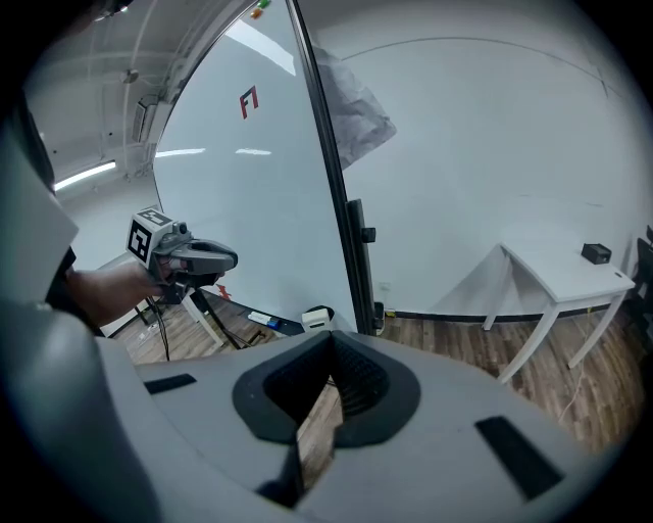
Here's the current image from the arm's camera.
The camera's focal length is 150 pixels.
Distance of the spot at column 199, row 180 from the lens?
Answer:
About 37.1 cm.
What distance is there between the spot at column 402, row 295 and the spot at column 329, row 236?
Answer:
About 123.6 cm.
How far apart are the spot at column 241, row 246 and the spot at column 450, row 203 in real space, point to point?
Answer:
About 116.6 cm.
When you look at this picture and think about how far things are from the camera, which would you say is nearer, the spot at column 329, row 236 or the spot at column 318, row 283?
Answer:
The spot at column 329, row 236.
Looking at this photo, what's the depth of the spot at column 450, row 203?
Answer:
About 82.3 cm.
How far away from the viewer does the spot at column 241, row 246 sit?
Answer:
About 40.0 cm.
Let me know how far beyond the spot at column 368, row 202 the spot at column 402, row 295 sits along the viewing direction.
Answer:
About 20.5 cm.
